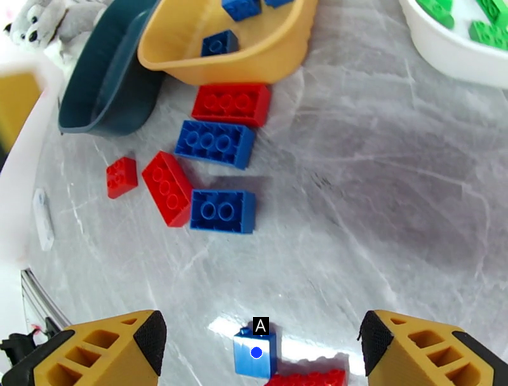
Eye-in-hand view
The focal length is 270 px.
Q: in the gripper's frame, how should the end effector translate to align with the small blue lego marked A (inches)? Left 0.2 inches, down 4.2 inches.
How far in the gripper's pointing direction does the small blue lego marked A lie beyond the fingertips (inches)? 1.9 inches.
